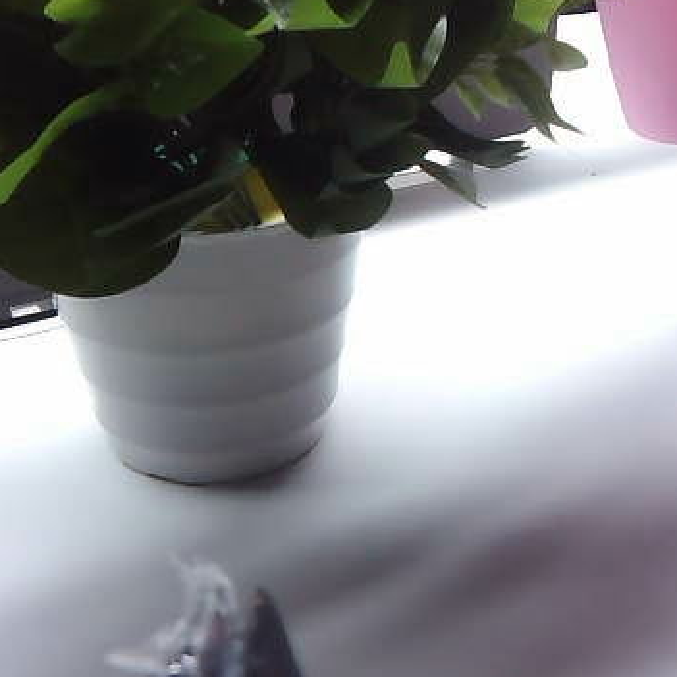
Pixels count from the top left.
Looking at the image, is the potted plant at (197, 172) situated on the gripper's left or right?
left
Forward distance along the gripper's pointing direction, fingertips to the potted plant at (197, 172) in mm?
approx. 199 millimeters
